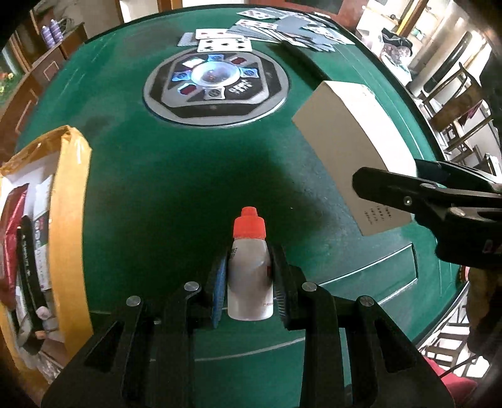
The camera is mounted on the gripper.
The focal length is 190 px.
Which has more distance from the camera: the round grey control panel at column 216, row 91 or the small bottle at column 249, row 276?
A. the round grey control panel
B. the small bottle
A

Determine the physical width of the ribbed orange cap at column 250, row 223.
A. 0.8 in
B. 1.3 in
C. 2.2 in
A

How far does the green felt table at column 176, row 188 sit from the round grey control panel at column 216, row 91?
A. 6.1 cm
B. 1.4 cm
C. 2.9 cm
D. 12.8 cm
D

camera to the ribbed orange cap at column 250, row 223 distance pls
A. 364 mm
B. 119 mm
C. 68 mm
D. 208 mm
B

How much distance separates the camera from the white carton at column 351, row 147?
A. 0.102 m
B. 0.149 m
A

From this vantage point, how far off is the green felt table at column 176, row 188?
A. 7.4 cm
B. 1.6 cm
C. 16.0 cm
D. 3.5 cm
C

